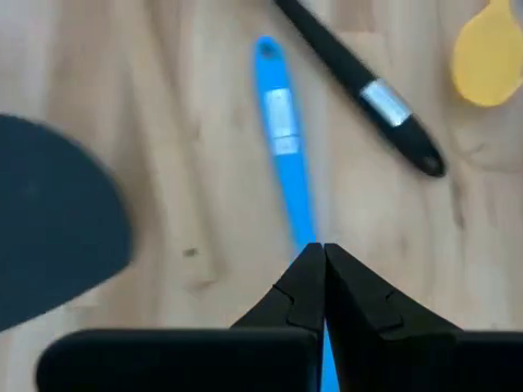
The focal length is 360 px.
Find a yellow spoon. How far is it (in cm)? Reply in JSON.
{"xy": [489, 59], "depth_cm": 21.6}
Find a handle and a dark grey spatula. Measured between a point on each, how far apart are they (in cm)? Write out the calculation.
Handle: pixel (382, 105), depth: about 20.9 cm
Dark grey spatula: pixel (36, 240), depth: about 18.9 cm
Gap in the image plane: about 20.6 cm
Depth gap = 20.9 - 18.9 = 2.0 cm
Total distance = sqrt(gap in the image plane^2 + depth gap^2) = sqrt(20.6^2 + 2.0^2) = 20.7 cm
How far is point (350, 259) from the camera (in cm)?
8.9
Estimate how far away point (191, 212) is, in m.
0.21
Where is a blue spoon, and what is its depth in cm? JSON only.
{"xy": [274, 83], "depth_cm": 21.2}
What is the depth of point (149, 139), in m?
0.22
